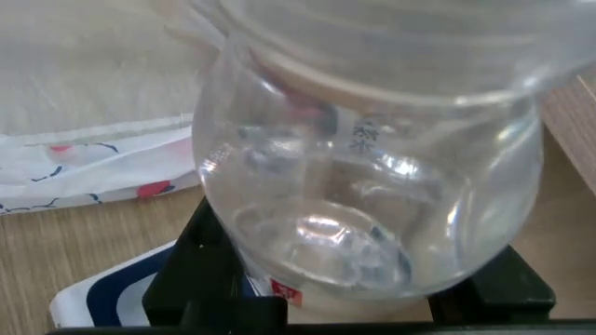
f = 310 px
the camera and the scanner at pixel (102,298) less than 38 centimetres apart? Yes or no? yes
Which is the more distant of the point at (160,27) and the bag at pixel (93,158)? Farther: the point at (160,27)
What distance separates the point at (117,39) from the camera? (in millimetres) I'd estimate 312 millimetres.
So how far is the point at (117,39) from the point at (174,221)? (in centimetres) About 20.3 centimetres apart.
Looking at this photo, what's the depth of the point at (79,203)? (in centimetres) Looks like 22.1 centimetres.
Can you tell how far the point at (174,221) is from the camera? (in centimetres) About 26.6 centimetres.
